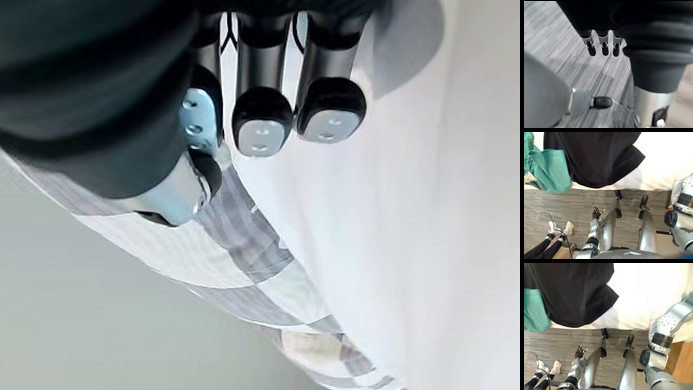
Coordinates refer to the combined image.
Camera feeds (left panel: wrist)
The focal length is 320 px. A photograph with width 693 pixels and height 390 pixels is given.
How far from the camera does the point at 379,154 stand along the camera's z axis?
15.7cm

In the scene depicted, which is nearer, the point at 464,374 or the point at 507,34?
the point at 507,34

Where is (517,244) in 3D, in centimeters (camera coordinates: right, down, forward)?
(10.4, 2.0, 14.0)

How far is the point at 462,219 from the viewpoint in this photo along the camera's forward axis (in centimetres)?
15.0

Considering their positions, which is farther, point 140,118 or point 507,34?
point 507,34

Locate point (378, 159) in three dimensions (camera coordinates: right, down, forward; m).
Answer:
(0.056, -0.017, 0.159)

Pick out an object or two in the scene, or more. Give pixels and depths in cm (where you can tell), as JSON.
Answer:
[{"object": "white duvet", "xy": [449, 186], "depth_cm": 14.5}, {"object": "grey checked pillow", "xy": [217, 238]}]

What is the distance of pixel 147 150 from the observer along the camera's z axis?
0.07 m

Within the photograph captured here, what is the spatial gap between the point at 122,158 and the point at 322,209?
14.1 cm

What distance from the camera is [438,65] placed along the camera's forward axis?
0.395 feet

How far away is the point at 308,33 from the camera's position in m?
0.09

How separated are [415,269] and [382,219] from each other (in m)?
0.03

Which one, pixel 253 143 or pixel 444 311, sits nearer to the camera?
pixel 253 143

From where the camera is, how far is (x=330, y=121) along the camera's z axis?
3.78 inches

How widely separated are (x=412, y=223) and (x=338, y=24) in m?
0.12

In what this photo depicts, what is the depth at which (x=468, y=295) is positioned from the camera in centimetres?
16.9

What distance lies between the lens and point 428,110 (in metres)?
0.13

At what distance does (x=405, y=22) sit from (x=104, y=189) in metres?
0.12
